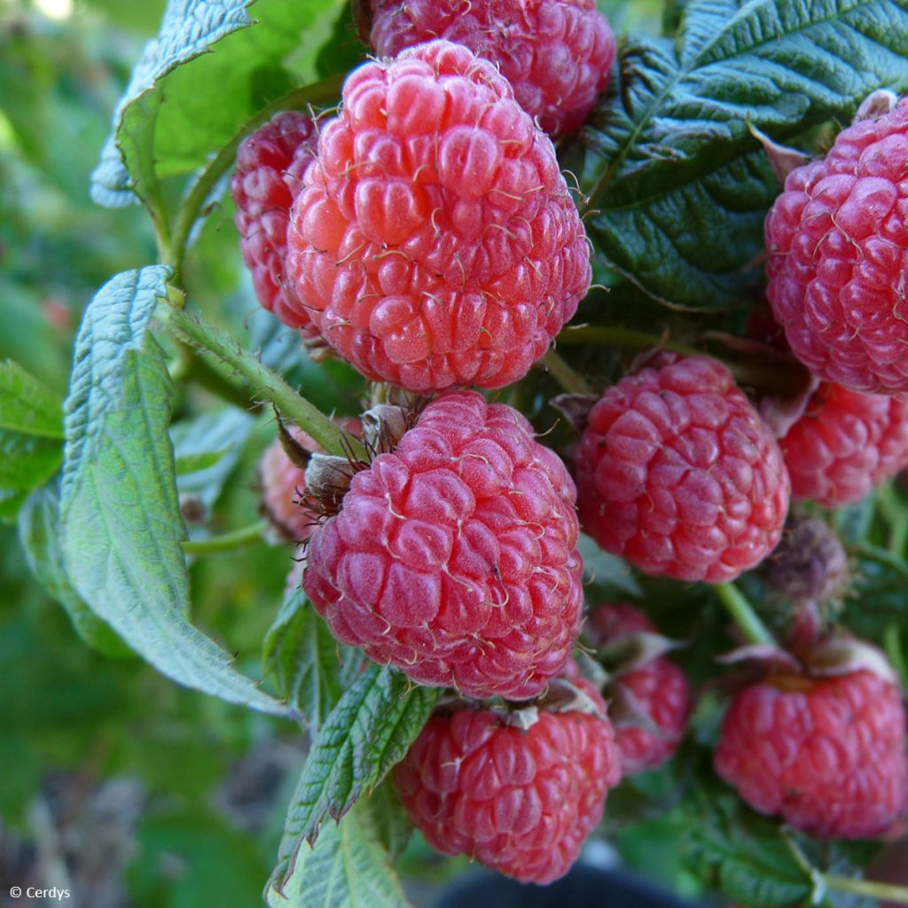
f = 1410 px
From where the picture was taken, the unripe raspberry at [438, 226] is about 0.098 metres away.
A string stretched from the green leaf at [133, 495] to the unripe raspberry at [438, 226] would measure 0.028 metres.
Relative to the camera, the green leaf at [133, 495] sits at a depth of 0.096 metres.
